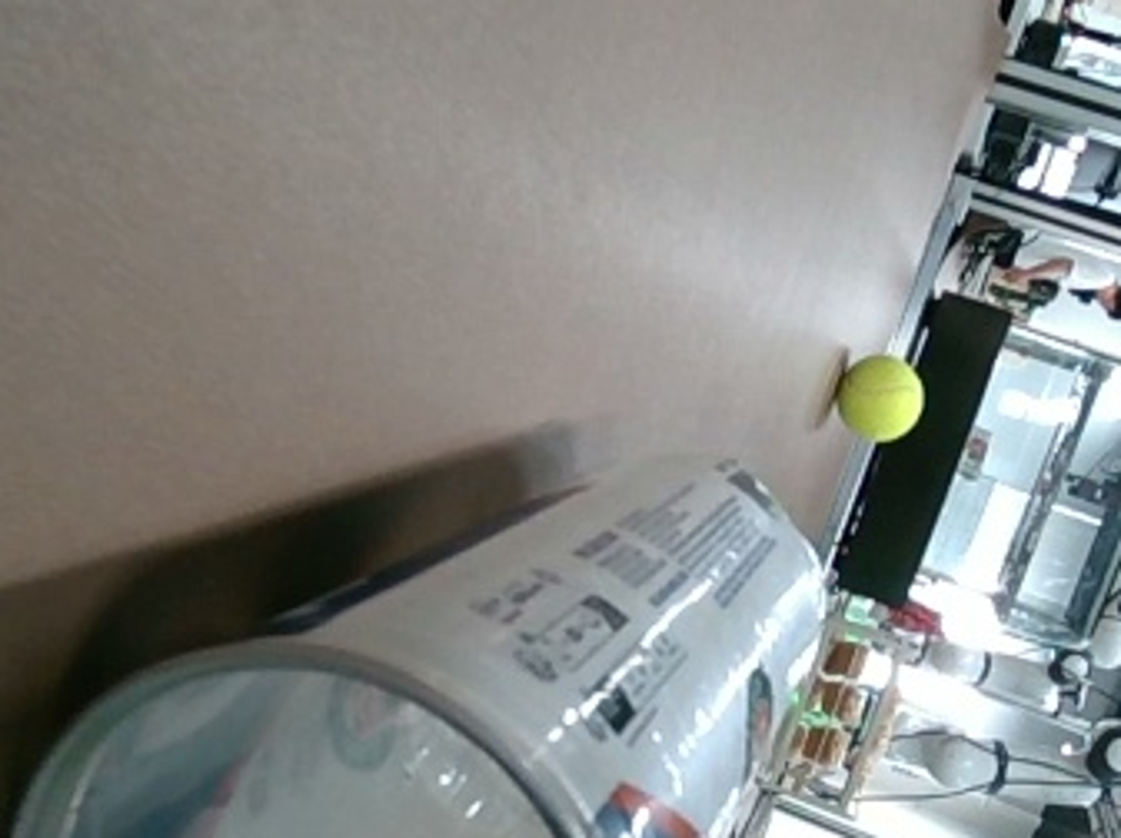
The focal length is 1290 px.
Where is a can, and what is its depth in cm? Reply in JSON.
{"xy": [500, 743], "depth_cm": 13.9}
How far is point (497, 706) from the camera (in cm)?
14.4
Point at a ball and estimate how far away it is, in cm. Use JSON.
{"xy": [883, 394], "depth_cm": 100.2}
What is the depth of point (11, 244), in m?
0.114
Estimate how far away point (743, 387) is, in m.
0.548
